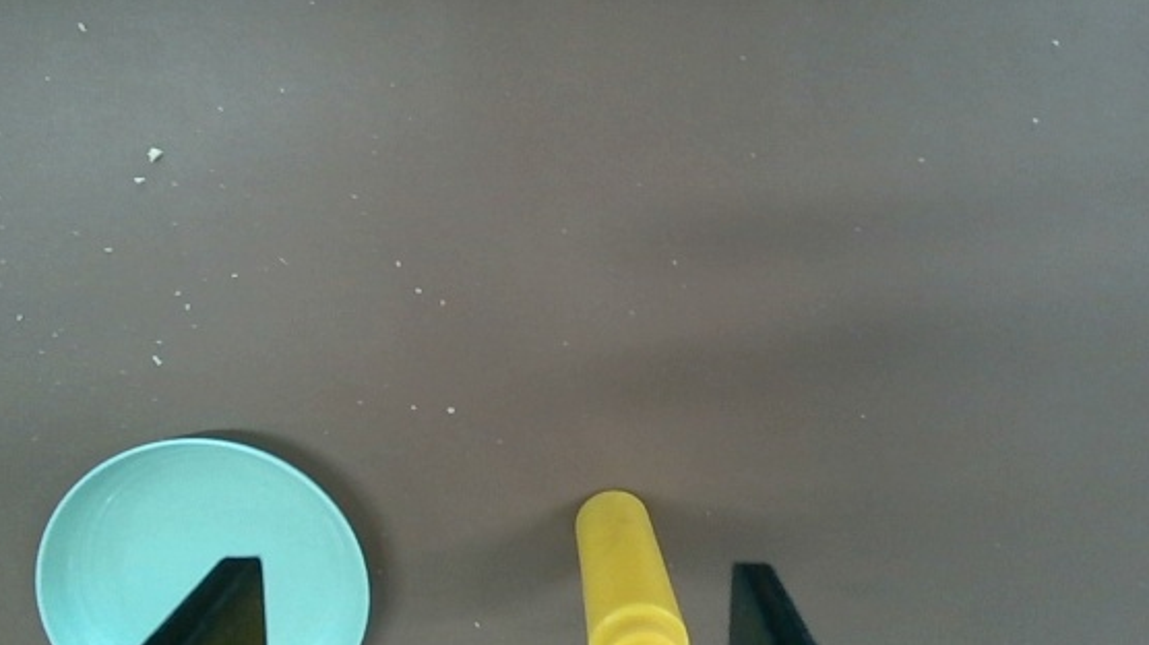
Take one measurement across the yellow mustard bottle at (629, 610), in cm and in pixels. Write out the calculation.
Physical size ≈ 4.8 cm
Edges: (588, 631), (672, 590)
Apparent size = √((672 − 588)² + (631 − 590)²) = 93 px
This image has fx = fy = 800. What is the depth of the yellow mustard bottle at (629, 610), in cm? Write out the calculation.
Depth = focal length × physical size / apparent size = 800 × 4.8 / 93 = 41.3 cm
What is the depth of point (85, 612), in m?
0.497
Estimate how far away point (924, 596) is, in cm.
53.2
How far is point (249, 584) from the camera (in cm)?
14.2
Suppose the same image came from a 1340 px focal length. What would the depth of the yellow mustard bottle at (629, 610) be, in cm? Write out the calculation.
Depth = focal length × physical size / apparent size = 1340 × 4.8 / 93 = 69.2 cm
